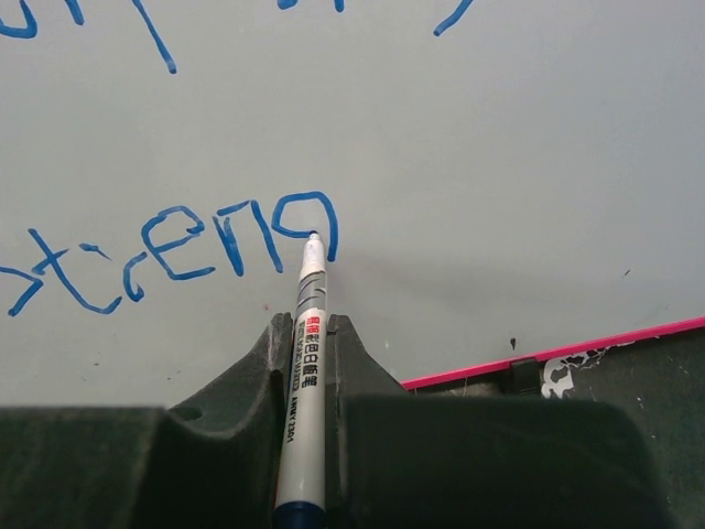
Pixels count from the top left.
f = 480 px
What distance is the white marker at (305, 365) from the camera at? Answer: 0.105m
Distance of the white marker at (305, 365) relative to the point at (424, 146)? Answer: 0.110m
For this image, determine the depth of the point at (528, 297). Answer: 0.225m
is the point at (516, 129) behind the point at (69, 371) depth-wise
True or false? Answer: false
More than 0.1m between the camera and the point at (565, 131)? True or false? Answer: true
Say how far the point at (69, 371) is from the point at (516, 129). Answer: 0.225m
